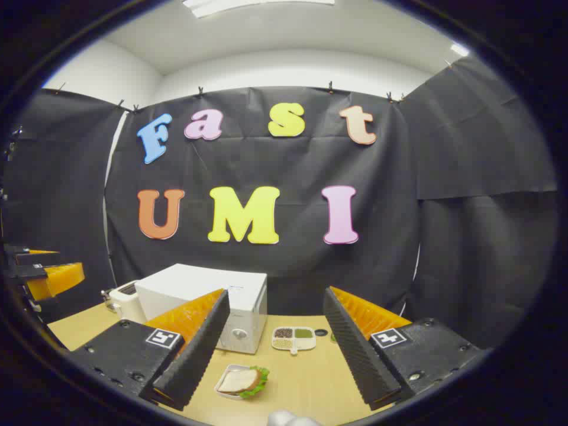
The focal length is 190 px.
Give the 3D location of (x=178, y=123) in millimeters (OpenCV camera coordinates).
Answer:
(-608, -608, 868)

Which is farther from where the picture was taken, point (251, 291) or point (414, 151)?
point (414, 151)

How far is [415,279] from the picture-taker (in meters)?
0.80

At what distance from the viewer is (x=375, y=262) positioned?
843 mm

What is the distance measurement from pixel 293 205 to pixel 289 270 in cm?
35.2

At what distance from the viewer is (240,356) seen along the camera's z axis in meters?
0.42

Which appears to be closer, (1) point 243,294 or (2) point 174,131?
(1) point 243,294

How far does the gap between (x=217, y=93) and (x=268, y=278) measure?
1.21m

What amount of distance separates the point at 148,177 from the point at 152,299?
31.36 inches

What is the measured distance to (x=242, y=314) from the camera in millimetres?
421

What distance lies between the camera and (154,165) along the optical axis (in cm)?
87.4

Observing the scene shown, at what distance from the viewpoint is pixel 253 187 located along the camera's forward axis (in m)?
0.90

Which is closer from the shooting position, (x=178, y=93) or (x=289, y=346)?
(x=289, y=346)

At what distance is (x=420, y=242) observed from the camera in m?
0.81

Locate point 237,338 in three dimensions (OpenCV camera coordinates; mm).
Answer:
(-129, 419, 427)

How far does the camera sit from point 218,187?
0.90 m

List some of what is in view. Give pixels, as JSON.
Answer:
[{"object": "sandwich", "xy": [243, 380]}, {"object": "wooden table", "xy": [316, 378]}]

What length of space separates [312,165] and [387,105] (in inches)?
29.25
